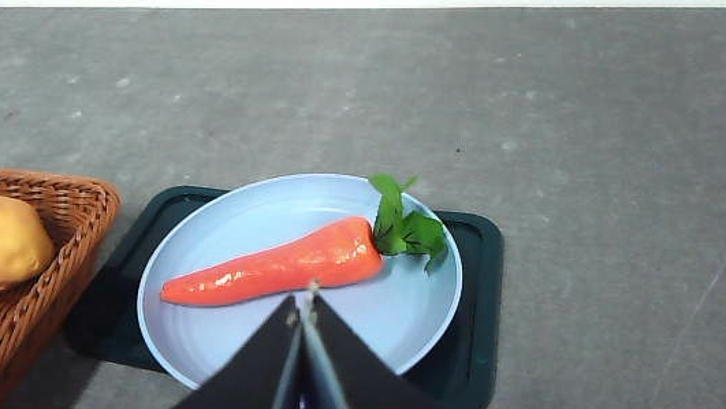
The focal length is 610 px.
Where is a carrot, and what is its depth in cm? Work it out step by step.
Position in the image: (338, 255)
Edge pixels: (196, 304), (372, 242)
Size in the image = √((372 - 196)² + (304 - 242)²) = 187 px
Physical size ≈ 11.6 cm
Depth = focal length · physical size / size in the image = 610 · 11.6 / 187 = 37.8 cm
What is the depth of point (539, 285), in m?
0.39
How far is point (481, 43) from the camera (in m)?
0.65
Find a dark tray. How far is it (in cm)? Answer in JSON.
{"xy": [457, 372], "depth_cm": 34.0}
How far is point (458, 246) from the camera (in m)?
0.41
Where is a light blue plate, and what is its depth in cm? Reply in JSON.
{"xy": [402, 309], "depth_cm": 37.4}
